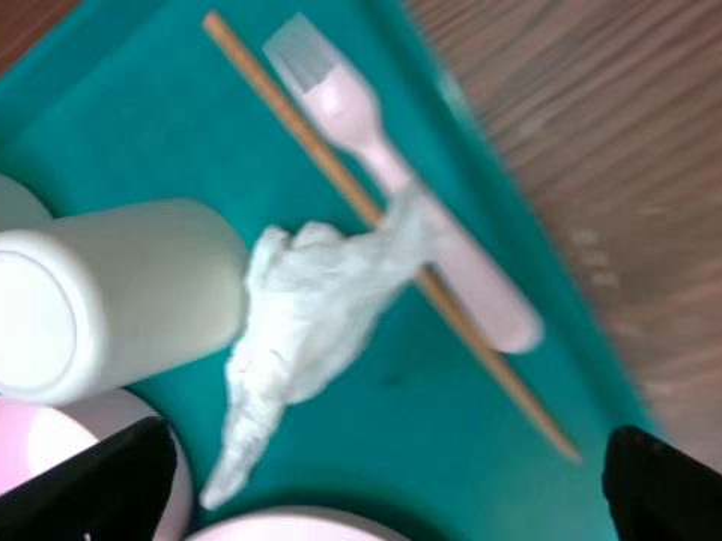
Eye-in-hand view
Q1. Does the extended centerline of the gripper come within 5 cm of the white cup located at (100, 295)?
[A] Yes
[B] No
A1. B

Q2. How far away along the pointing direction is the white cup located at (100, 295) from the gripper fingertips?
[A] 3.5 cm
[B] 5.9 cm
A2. B

